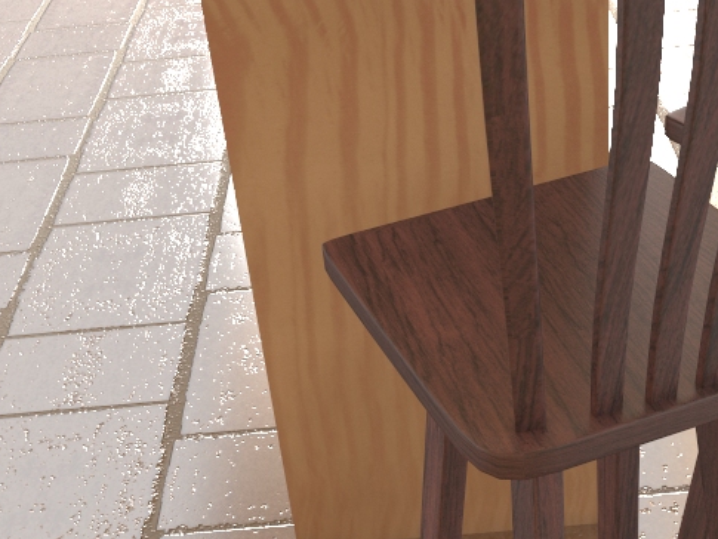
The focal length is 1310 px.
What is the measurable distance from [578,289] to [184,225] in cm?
217

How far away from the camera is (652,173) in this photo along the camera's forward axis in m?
1.44

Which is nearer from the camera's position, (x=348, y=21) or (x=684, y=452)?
(x=348, y=21)

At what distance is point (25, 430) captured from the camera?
2.63 meters

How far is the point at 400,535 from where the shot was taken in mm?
2221

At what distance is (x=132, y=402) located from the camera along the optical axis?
2.67 metres

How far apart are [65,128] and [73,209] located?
555 millimetres

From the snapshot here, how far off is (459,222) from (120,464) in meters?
1.31

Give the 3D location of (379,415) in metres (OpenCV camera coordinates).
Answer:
(0.03, 0.23, 2.09)

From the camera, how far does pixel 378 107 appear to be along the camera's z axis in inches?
71.9

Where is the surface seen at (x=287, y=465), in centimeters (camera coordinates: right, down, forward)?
(-12, 32, 214)

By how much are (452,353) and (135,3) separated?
3.94 m

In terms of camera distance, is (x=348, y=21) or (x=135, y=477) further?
(x=135, y=477)

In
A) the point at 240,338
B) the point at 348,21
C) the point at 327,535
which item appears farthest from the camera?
the point at 240,338

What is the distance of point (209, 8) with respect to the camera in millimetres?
1759

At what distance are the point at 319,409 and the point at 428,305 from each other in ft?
2.84

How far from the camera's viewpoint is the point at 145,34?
4568 mm

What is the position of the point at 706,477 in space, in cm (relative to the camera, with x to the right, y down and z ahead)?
(35, 21, 129)

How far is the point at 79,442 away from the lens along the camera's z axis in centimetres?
257

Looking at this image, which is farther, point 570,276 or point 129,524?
point 129,524

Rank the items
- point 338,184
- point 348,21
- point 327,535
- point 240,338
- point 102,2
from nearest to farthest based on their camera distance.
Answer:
point 348,21 → point 338,184 → point 327,535 → point 240,338 → point 102,2

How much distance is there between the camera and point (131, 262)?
318cm

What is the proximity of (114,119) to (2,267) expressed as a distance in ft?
2.83
